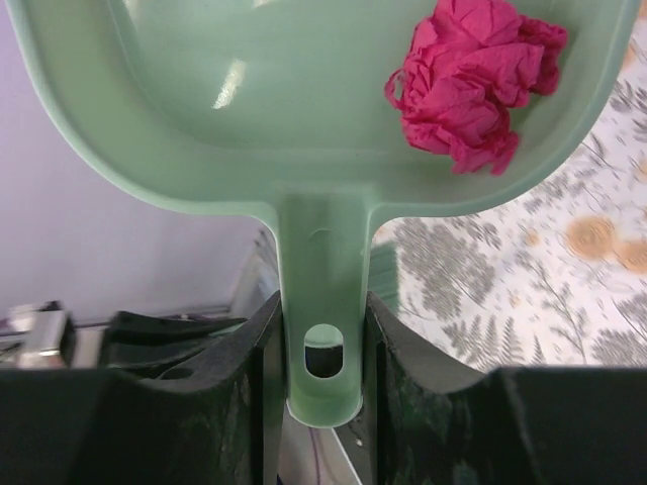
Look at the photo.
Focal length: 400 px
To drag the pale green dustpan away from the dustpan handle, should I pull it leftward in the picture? Yes.
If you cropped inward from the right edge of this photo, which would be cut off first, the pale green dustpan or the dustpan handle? The dustpan handle.
